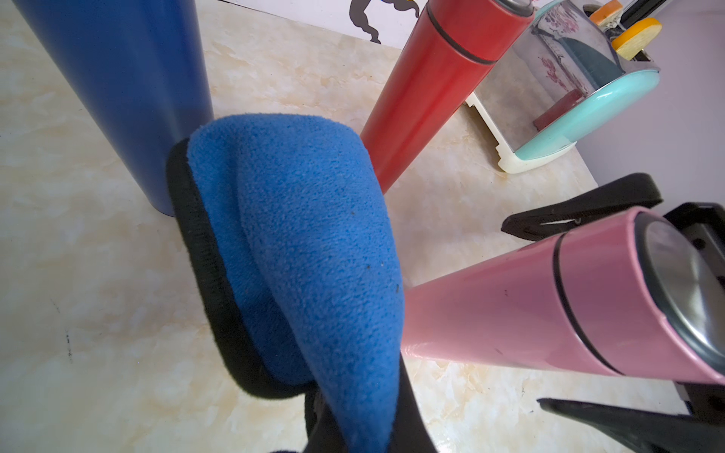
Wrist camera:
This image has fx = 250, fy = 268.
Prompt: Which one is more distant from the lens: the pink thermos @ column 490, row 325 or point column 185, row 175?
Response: The pink thermos @ column 490, row 325.

